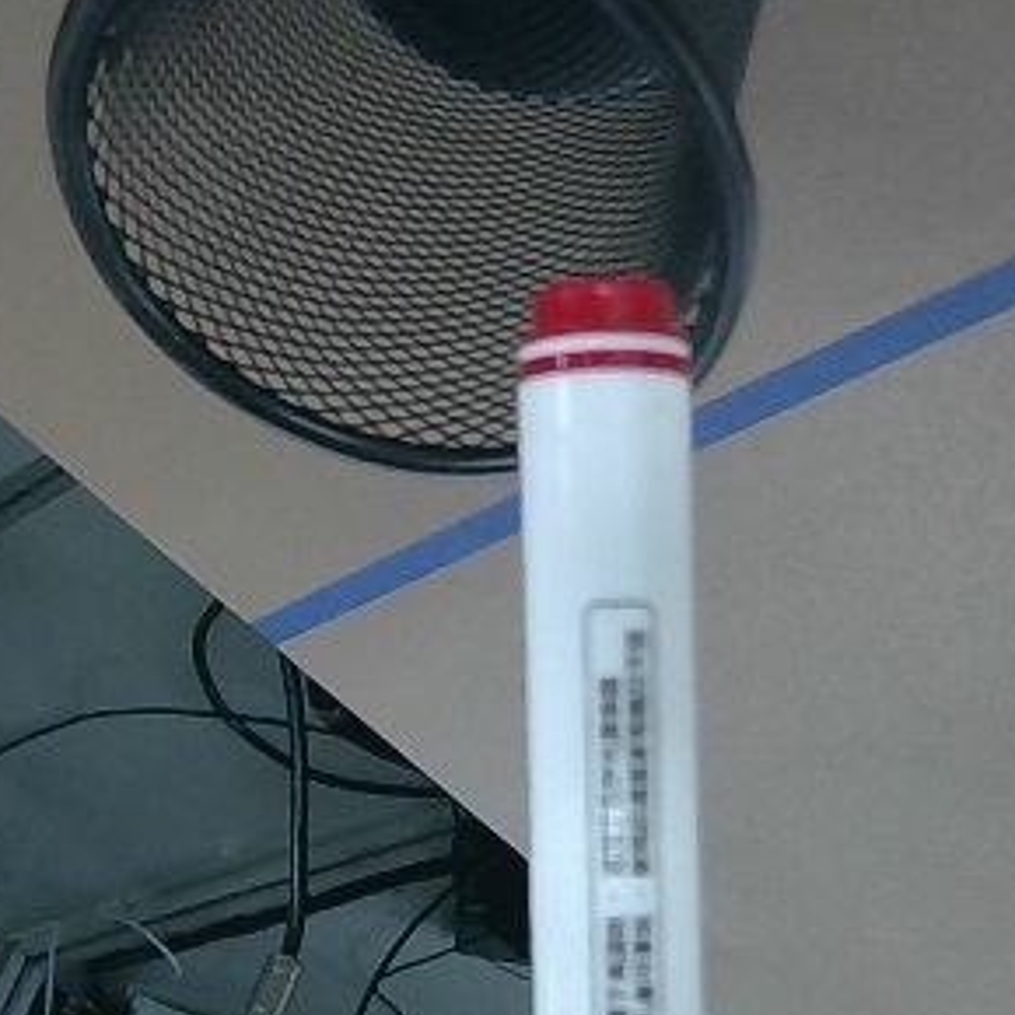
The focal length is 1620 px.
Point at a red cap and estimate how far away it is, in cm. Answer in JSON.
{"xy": [589, 302], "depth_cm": 13.1}
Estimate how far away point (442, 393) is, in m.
0.246
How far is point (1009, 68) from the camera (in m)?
0.278
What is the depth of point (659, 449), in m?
0.130
